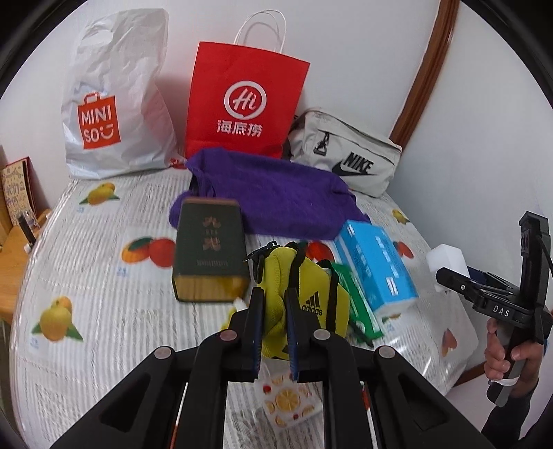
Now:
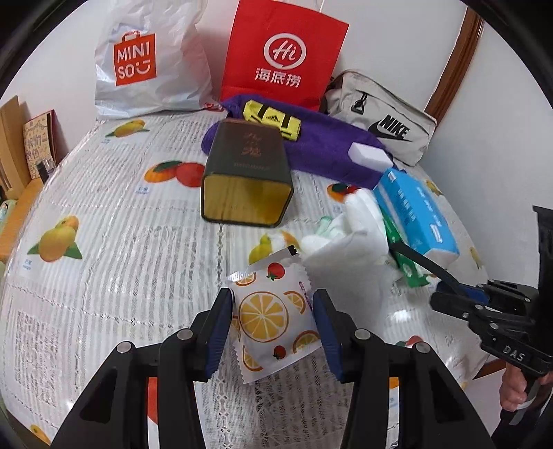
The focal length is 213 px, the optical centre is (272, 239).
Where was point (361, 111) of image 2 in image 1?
[324, 153]
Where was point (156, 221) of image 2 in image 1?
[139, 304]
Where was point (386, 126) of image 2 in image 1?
[350, 164]
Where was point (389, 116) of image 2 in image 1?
[352, 154]
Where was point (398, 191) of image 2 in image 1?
[356, 246]
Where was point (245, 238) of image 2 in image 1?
[215, 315]
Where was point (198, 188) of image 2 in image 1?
[170, 269]
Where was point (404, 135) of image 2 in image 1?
[368, 170]
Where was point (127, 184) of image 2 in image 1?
[107, 264]
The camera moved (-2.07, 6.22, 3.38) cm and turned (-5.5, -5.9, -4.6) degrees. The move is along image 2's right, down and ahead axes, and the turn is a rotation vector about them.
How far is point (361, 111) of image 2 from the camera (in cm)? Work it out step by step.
In image 1: (324, 153)
Lens distortion: too large to triangulate
Depth ≈ 40.8 cm
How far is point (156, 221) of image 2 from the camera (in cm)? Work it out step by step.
In image 1: (139, 304)
Lens distortion: too large to triangulate
Depth ≈ 19.0 cm
